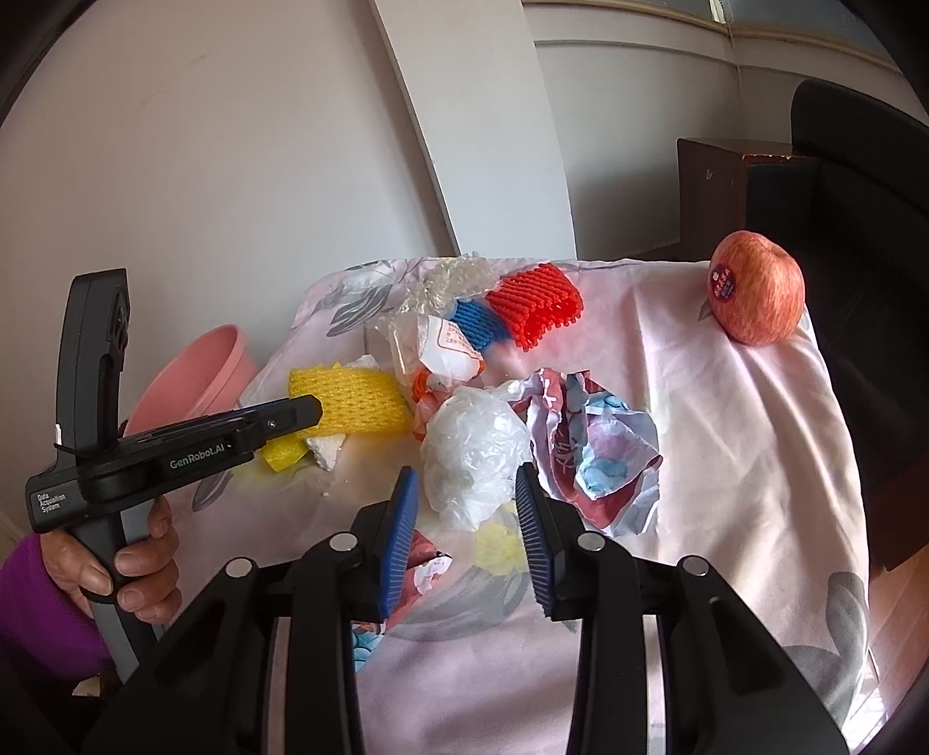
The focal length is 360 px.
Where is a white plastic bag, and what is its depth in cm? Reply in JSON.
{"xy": [475, 446], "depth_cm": 15.0}
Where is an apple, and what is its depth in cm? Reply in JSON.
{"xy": [756, 289], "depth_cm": 16.9}
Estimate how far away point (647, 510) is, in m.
0.145
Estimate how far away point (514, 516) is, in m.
0.174
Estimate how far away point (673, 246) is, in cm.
110.3
